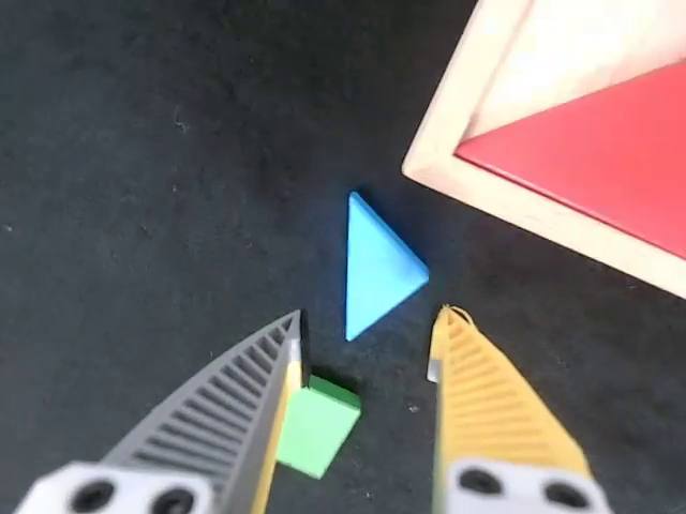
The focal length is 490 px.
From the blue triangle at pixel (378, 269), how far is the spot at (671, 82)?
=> They're about 3 in apart.
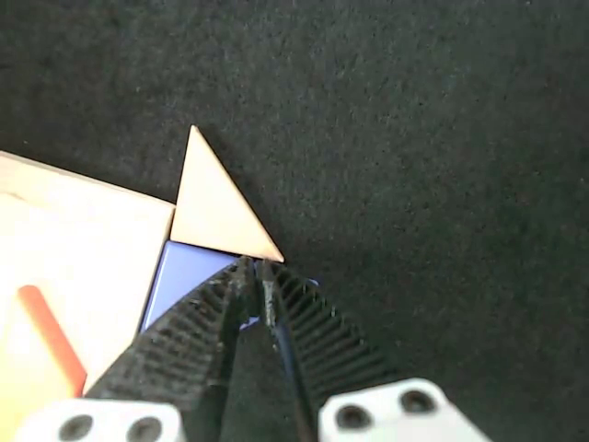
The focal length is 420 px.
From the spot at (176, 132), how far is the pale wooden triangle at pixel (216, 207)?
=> They're about 1 in apart.
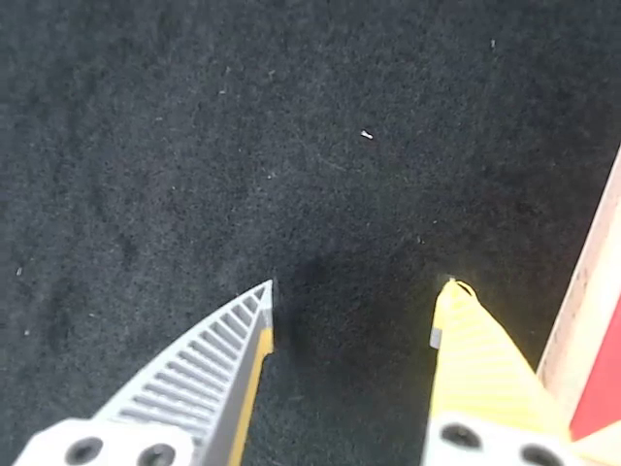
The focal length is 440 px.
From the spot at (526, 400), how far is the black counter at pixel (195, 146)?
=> They're about 4 in apart.
